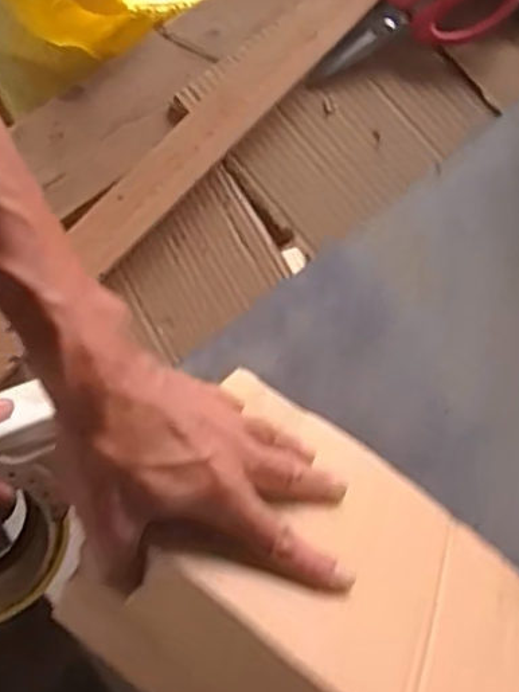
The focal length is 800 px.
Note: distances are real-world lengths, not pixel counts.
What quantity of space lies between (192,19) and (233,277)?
0.746 ft

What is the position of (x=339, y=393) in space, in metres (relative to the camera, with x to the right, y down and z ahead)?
(0.059, 0.032, 0.594)

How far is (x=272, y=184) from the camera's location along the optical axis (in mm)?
611

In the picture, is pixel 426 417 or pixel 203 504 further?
pixel 426 417

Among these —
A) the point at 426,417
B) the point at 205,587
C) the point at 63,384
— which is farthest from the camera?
the point at 426,417

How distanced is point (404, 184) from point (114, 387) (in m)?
0.326

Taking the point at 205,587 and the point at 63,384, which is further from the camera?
the point at 205,587

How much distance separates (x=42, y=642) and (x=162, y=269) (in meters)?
0.827

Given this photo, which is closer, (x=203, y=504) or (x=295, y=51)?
(x=203, y=504)

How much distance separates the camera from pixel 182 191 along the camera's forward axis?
1.952ft

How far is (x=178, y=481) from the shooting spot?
39.8 cm

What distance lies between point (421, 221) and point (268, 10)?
22.1cm

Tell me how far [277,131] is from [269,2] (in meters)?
0.121

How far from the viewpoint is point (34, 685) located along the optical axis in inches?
49.40

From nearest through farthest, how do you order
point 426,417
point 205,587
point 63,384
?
1. point 63,384
2. point 205,587
3. point 426,417

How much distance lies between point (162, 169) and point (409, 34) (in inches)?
9.00

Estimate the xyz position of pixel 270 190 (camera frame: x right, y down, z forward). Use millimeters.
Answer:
(9, -122, 611)

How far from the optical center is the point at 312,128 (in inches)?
24.31

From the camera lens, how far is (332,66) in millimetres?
614

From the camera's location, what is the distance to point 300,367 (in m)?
0.596

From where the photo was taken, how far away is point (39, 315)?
0.365 meters

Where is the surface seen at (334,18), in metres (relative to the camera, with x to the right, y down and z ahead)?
(0.060, -0.266, 0.613)

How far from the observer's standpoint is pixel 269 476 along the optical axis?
1.491 feet
